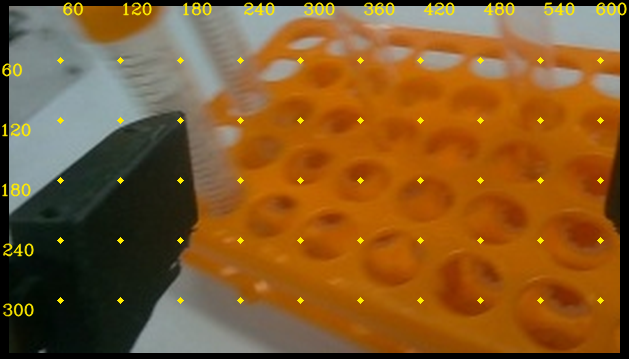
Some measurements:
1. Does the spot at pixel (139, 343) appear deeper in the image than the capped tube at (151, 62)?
Yes
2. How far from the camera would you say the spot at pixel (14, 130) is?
34.4 cm
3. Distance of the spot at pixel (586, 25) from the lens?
25.1 cm
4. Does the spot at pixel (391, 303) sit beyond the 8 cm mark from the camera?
Yes
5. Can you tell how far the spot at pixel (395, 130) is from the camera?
17.5 cm
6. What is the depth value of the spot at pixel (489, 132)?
16.1 cm
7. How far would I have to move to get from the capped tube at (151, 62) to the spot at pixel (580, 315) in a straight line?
12.4 cm
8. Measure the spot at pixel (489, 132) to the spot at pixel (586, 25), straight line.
14.5 cm
